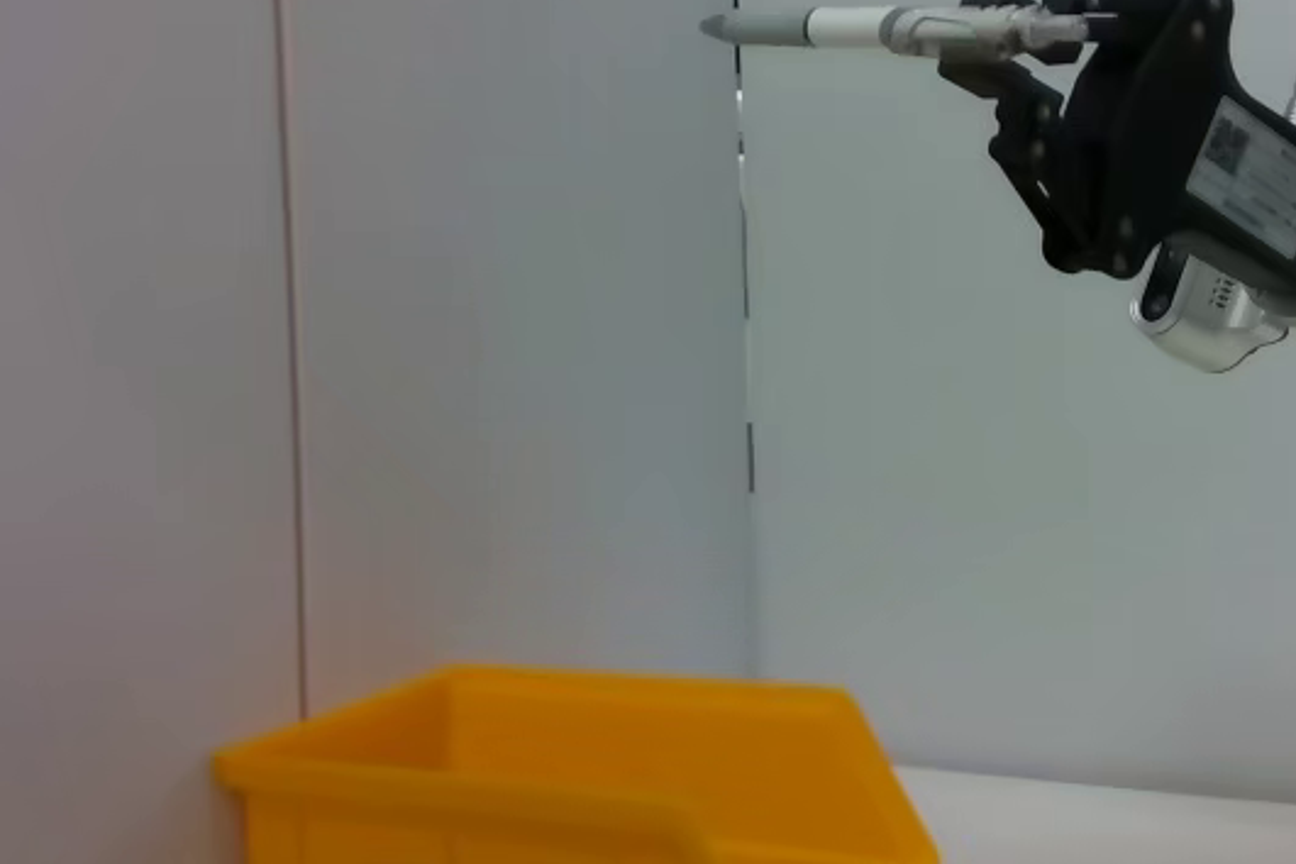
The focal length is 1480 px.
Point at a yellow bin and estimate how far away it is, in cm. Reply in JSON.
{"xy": [562, 792], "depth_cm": 46.0}
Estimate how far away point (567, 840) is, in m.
0.461
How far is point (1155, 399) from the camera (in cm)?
83.7
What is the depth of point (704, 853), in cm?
44.2
